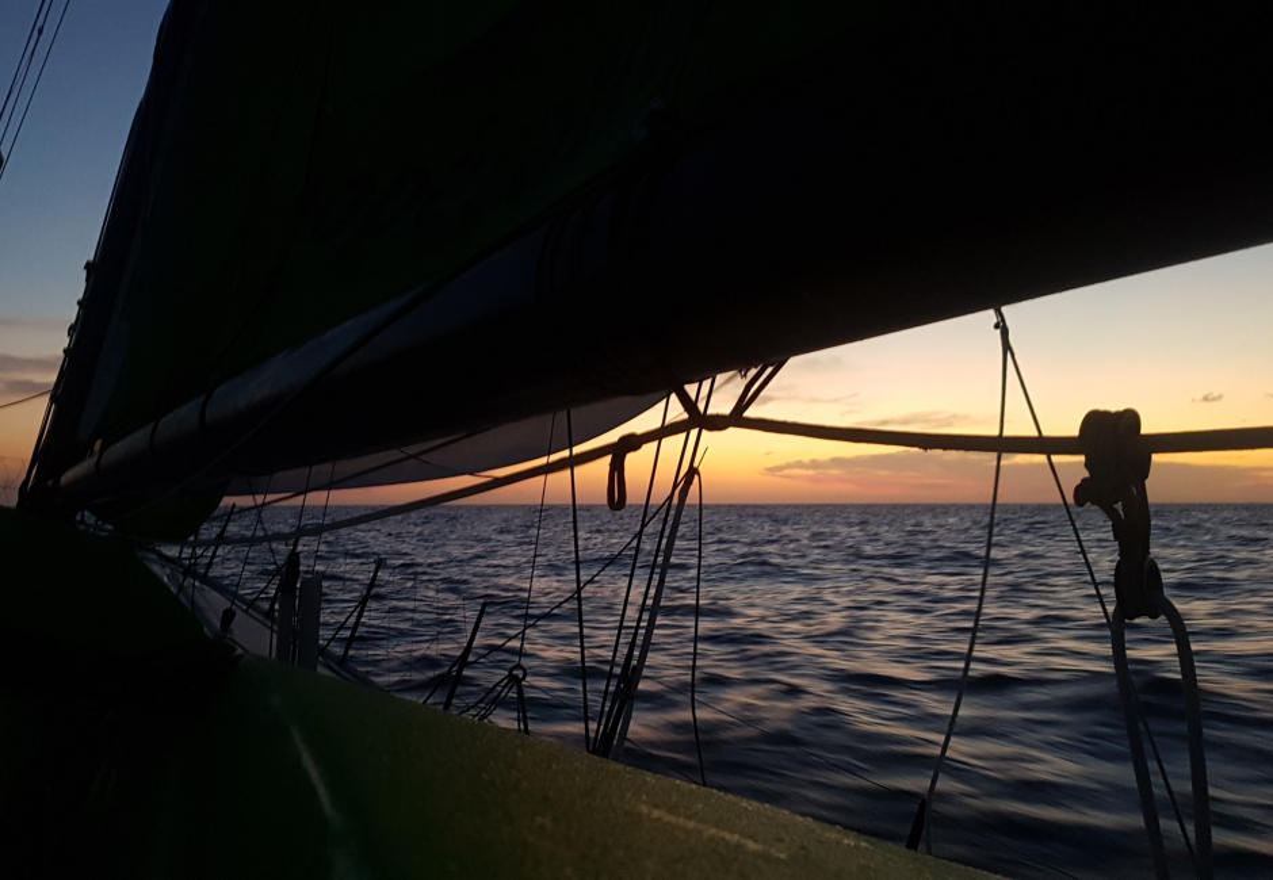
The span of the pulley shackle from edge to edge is 0.07 m.
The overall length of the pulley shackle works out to 0.20 m.
